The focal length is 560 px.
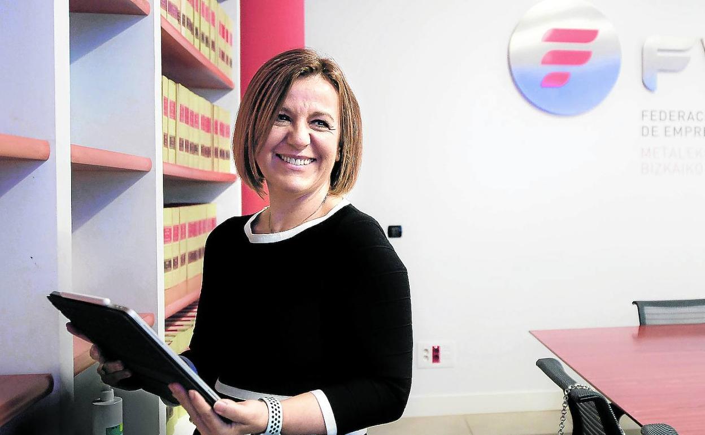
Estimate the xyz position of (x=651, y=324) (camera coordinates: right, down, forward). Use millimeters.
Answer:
(1359, 487, 2545)

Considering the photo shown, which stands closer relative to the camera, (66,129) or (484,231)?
(66,129)

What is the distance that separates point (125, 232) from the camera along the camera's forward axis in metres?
1.47

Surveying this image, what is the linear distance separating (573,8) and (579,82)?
0.44 meters

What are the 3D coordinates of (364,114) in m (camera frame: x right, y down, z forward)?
(0.07, -0.62, 3.35)

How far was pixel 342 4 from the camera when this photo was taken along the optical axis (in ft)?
10.9

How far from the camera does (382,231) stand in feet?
3.53

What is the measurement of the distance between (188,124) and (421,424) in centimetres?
222

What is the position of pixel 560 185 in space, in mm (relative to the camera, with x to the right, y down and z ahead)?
(1284, -200, 3453)

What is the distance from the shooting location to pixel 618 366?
75.0 inches

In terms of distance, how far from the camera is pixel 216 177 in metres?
2.17

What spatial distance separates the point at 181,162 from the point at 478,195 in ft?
6.69

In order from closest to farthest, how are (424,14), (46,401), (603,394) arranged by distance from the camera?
(46,401) → (603,394) → (424,14)

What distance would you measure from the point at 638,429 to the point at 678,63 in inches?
86.7

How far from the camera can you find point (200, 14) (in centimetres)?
208

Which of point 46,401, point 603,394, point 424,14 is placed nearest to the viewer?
point 46,401

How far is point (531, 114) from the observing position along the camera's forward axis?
3418 millimetres

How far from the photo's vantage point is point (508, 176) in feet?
11.3

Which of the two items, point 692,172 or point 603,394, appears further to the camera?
point 692,172

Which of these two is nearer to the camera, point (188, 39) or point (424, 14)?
point (188, 39)

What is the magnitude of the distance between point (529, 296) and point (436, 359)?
2.28 ft

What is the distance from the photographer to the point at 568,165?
3.45 metres

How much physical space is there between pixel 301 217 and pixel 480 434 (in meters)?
2.46
